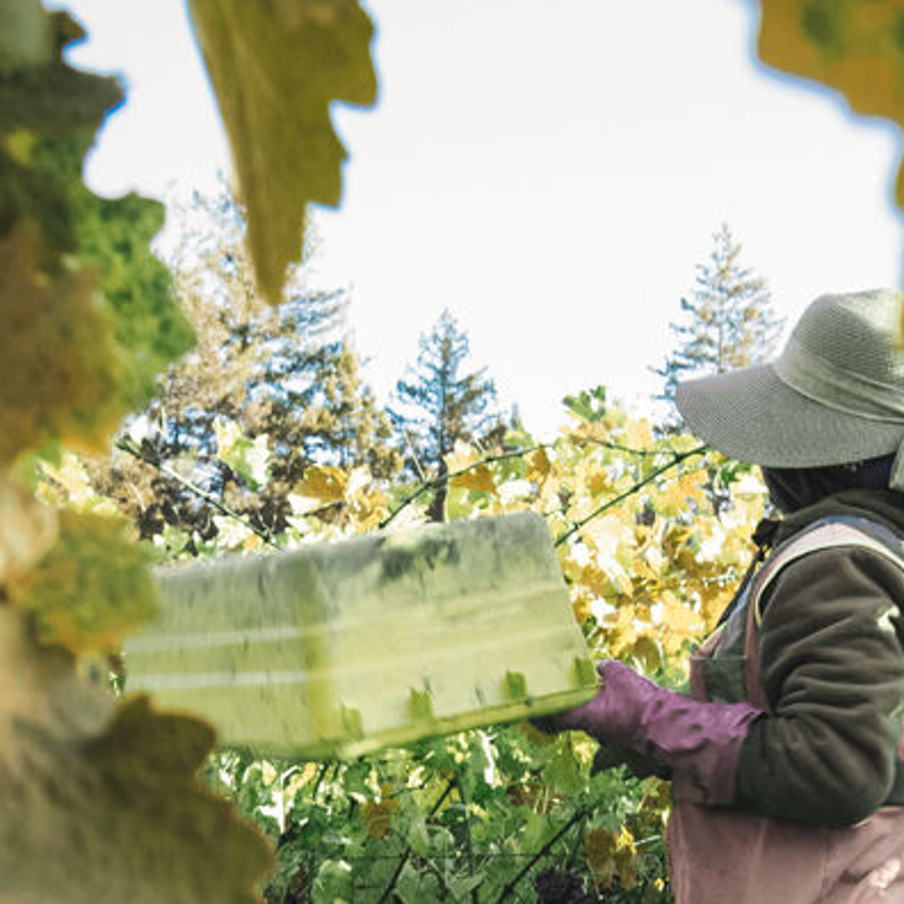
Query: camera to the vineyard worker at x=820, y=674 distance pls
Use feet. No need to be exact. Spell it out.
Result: eleven feet
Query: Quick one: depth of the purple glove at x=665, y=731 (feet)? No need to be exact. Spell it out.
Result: eleven feet
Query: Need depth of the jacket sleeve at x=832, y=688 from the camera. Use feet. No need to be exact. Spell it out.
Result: eleven feet
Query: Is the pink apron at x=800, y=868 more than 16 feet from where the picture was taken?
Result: no
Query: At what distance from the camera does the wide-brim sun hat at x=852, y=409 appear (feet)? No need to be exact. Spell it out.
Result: eleven feet
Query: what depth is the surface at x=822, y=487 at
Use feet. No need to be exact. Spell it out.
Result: eleven feet
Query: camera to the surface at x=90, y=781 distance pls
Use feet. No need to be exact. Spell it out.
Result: five feet
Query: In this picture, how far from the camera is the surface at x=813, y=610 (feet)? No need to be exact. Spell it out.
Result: eleven feet
